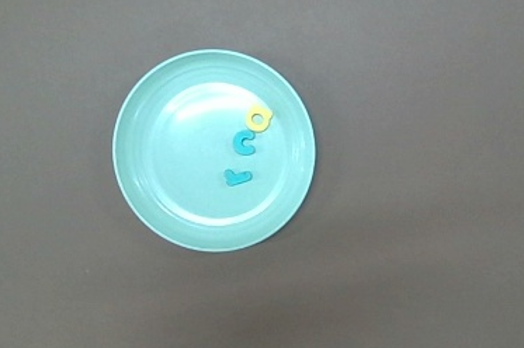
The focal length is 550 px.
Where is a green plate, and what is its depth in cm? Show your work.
Location: (184, 162)
Opposite edges: (113, 150), (315, 150)
Span in the image = 315 - 113 = 202 px
True span: about 19.8 cm
Depth = focal length * true span / span in the image = 550 * 19.8 / 202 = 53.9 cm
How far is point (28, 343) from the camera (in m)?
0.58
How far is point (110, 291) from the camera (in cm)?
57.1
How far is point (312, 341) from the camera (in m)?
0.58
